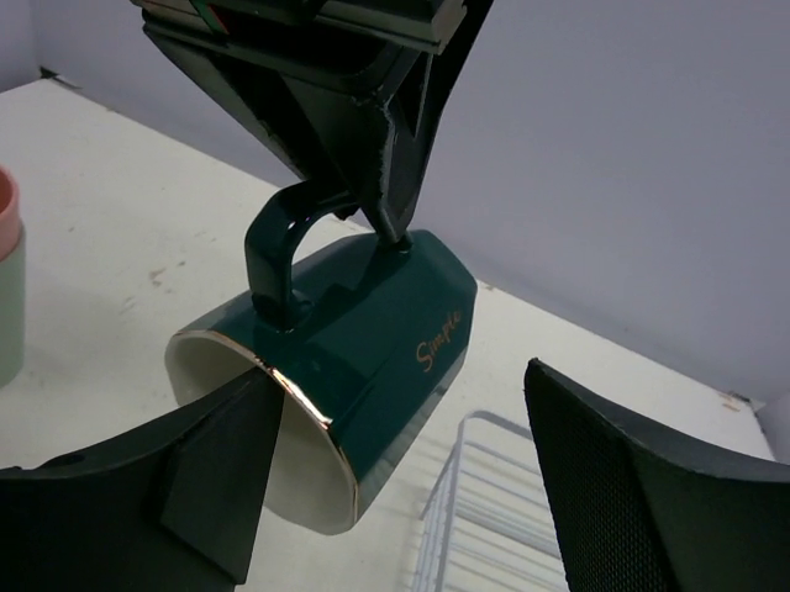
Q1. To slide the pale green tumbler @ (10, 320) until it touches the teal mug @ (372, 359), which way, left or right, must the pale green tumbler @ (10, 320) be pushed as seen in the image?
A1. right

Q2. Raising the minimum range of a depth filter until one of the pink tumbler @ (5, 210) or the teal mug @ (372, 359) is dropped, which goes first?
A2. the teal mug

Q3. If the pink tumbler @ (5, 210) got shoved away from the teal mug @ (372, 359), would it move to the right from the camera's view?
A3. no

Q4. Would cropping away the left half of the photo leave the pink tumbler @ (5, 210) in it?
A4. no

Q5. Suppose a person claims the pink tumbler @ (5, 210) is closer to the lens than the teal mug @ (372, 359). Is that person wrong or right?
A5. wrong

